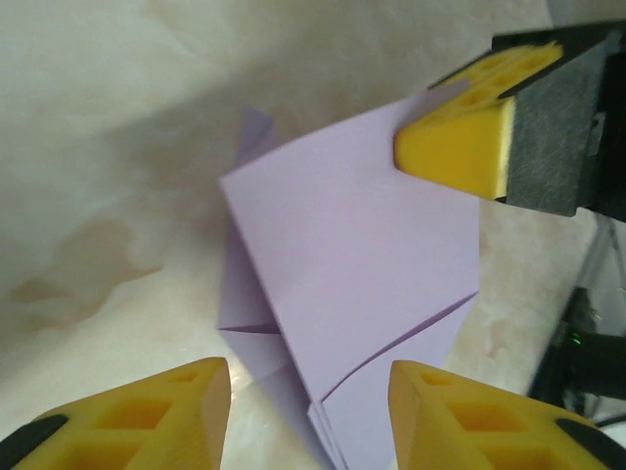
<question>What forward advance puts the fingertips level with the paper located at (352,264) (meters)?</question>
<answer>roughly 0.057 m</answer>
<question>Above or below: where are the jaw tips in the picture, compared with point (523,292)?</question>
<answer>below</answer>
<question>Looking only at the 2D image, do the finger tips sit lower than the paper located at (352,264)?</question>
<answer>yes</answer>
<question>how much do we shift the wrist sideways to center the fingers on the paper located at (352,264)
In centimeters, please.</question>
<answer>right 1.6 cm</answer>
